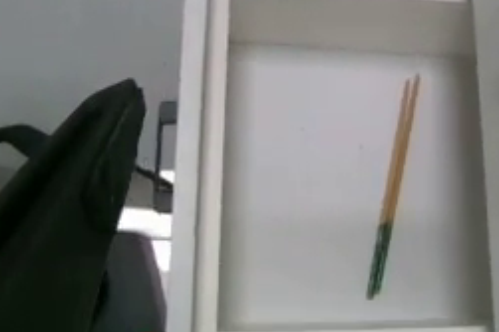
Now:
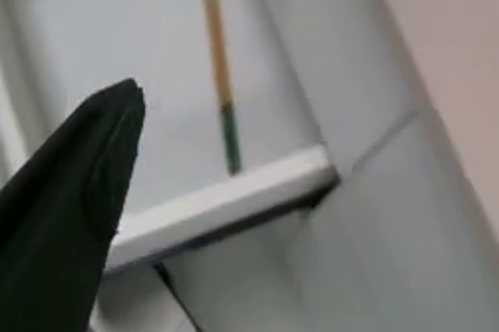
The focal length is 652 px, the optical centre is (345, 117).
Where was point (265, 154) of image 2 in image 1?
[407, 294]
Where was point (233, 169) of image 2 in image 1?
[371, 292]
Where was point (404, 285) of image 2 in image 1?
out of view
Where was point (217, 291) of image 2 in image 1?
out of view
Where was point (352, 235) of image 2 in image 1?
out of view
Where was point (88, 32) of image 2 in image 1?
[288, 108]
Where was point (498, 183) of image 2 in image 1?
out of view
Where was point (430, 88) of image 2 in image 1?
out of view
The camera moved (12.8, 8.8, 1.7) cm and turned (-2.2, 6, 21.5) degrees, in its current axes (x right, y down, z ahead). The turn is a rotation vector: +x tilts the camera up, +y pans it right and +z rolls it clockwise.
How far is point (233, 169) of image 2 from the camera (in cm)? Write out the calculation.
In image 1: (371, 292)
Lens distortion: small
Without the rotation = (371, 292) rotated by (2.2, -6, -21.5) degrees = (361, 257)
Parallax in x = 361 - 233 = 128 px
Pixels from centre = 361 - 345 = 16 px
Depth = (focal length · move right - pixels from centre · move ahead) / parallax = (652 · 12.8 - 16 · 1.7) / 128 = (8345.6 - 27.2) / 128 = 8318.4 / 128 = 65.0 cm
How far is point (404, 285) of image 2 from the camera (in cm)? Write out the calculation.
In image 1: out of view, so can't triangulate
Depth by eye ≈ 43.8 cm
